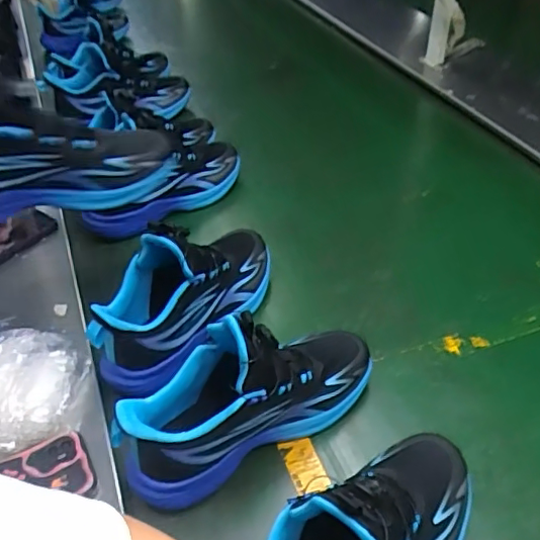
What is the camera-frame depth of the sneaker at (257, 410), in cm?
55.1
